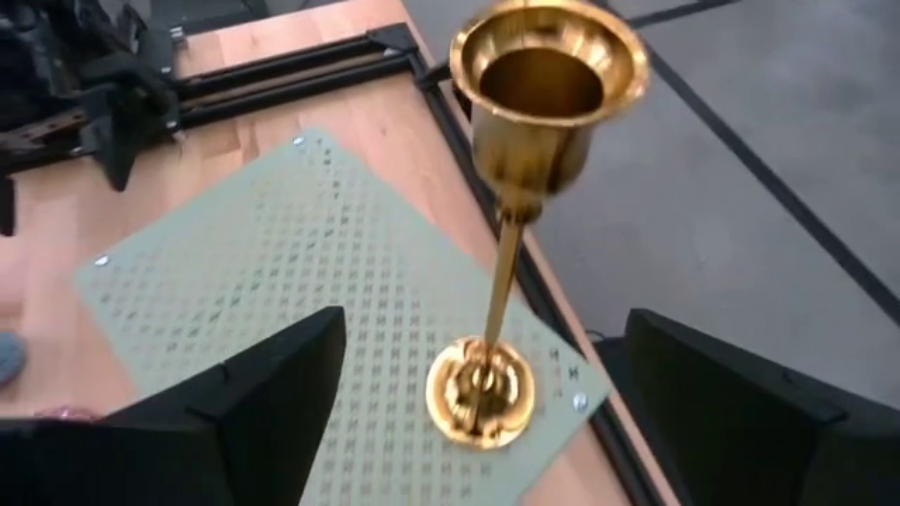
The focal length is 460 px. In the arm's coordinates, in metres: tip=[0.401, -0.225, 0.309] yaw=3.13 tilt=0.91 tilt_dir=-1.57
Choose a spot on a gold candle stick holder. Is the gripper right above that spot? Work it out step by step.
Gold candle stick holder: at (549, 56)
Spot straight below the gripper: (471, 449)
Error right in the picture: about 0.010 m
Error up in the picture: about 0.038 m
Picture right, in the arm's axes = (cos(yaw), sin(yaw)) = (cos(3.13), sin(3.13)) = (-1.000, 0.012)
Picture up, in the arm's axes = (-sin(yaw), cos(yaw)) = (-0.012, -1.000)
Move = error right * picture right + error up * picture up = 0.010 * (-1.000, 0.012) + 0.038 * (-0.012, -1.000) = (-0.010, -0.038) m
Goal = tip + move = (0.401, -0.225) + (-0.010, -0.038) = (0.391, -0.263) m
Length of the move = sqrt((-0.010)^2 + (-0.038)^2) = 0.039 m
Lined up (within 0.02 m)? 0.039 >= 0.02, so no
